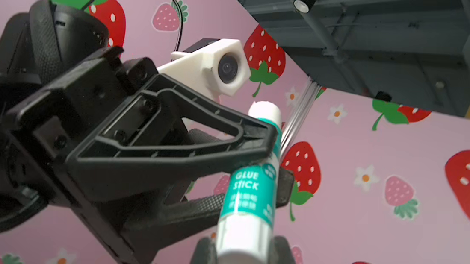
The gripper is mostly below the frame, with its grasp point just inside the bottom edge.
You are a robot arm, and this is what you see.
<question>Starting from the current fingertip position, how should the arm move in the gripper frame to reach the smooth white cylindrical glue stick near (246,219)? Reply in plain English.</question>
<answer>You'd move 0.1 centimeters right, 1.2 centimeters up and 0.3 centimeters forward.</answer>
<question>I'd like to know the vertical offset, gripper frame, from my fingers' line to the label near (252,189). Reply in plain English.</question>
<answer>Roughly 1.4 centimeters up.</answer>
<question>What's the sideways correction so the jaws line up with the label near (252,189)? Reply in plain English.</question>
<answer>Estimate: 0.4 centimeters right.</answer>
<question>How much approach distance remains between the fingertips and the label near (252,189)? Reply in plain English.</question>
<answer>1.5 centimeters more.</answer>
